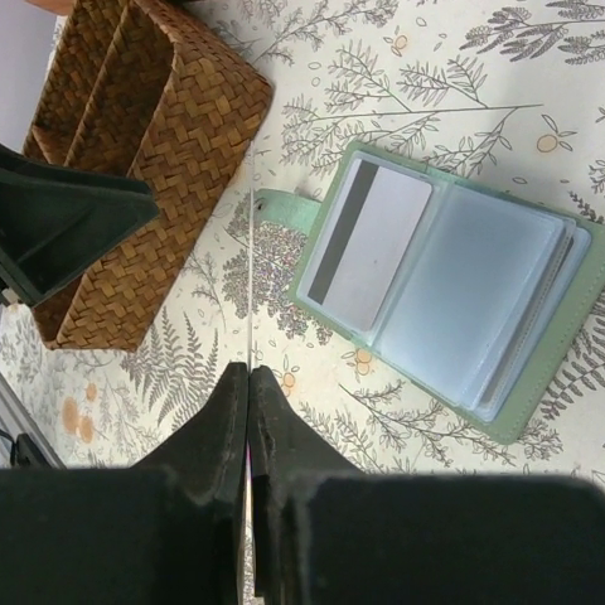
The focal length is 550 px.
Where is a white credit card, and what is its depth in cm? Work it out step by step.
Position in the image: (383, 194)
Opposite edges: (330, 316), (396, 167)
Apparent span = sqrt((396 - 330)^2 + (316 - 167)^2) = 163 px
Real span: about 9.1 cm
Distance = focal length * real span / apparent span = 550 * 9.1 / 163 = 30.7 cm
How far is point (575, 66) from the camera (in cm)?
23.7
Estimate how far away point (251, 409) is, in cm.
10.8
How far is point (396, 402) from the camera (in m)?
0.294
